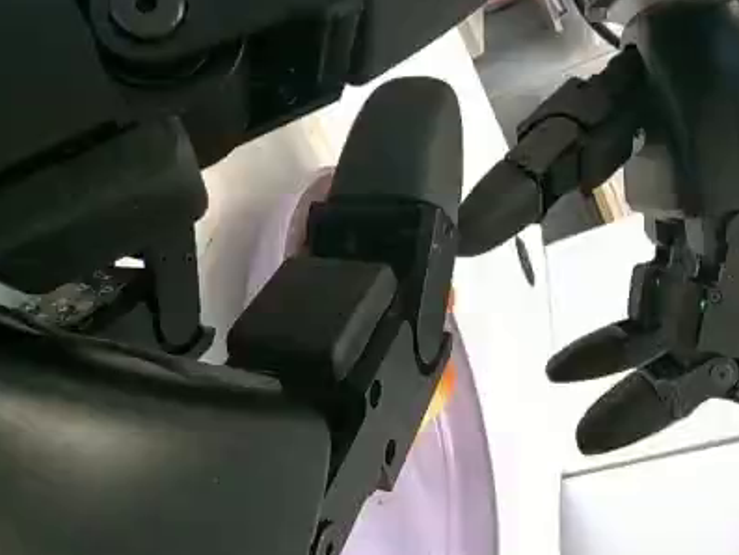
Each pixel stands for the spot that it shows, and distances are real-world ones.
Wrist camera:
How far does the point at [551, 174] sit from the point at [512, 205]?
=> 1.7 cm
How far does the point at [721, 339] sit from the point at [732, 108]?
=> 7.5 cm
What's the camera's distance to the point at [721, 339]?
=> 24.4 cm
Depth reading at the point at [732, 108]?
=> 22.4 cm
Estimate depth: the point at [551, 174].
=> 25.6 cm
What distance is the point at [512, 205] from the camera at?
=> 25.6 cm
